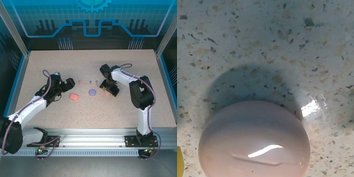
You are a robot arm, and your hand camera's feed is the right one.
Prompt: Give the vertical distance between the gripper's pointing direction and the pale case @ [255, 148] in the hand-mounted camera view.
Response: 1.0 centimetres up

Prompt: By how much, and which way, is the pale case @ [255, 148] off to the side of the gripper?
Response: 0.6 centimetres to the left

